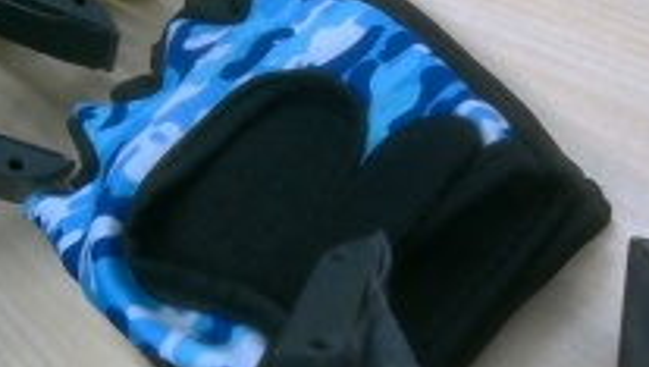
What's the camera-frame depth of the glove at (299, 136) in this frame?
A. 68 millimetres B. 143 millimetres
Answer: B
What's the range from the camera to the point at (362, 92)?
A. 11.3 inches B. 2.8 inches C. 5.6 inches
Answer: C
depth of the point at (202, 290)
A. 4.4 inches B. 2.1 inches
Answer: A
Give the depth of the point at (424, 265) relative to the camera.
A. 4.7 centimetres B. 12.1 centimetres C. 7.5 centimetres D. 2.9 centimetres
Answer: B
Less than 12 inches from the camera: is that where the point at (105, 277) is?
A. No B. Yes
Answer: B
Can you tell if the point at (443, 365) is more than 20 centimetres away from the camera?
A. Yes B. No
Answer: B
